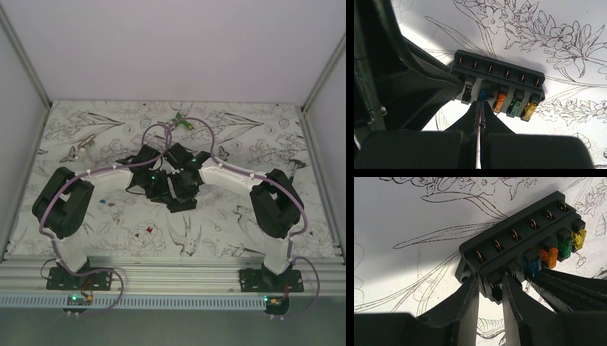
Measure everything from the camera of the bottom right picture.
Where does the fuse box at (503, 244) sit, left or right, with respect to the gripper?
To grasp the fuse box at (503, 244), the jaws have to slide right.
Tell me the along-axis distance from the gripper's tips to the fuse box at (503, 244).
Only counting the approach direction, the fuse box at (503, 244) is forward of the fingertip plane by 19 millimeters.
